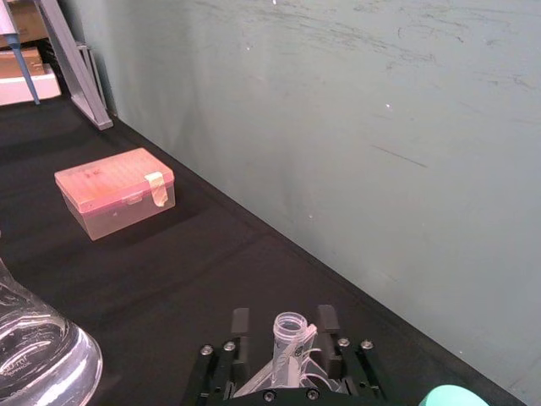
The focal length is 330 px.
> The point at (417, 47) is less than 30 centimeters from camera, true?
no
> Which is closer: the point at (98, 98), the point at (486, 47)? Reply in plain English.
When the point at (98, 98) and the point at (486, 47) are compared by distance to the camera, the closer is the point at (486, 47).
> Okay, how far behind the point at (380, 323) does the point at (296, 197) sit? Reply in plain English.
The depth of the point at (296, 197) minus the depth of the point at (380, 323) comes out to 56.4 centimeters.
